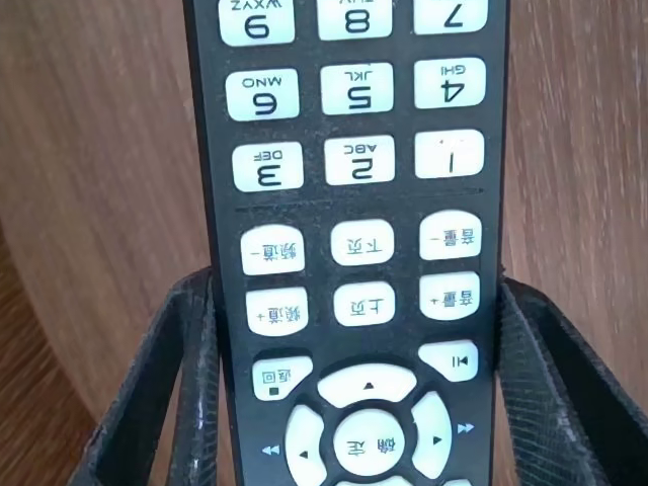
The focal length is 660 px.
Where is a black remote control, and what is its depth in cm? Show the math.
Location: (358, 146)
Edge pixels: (222, 308), (495, 308)
Apparent size = 495 - 222 = 273 px
Actual size ≈ 4.6 cm
Depth = focal length * actual size / apparent size = 660 * 4.6 / 273 = 11.1 cm
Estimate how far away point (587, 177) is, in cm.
17.8
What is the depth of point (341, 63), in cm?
9.7
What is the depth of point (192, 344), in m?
0.100
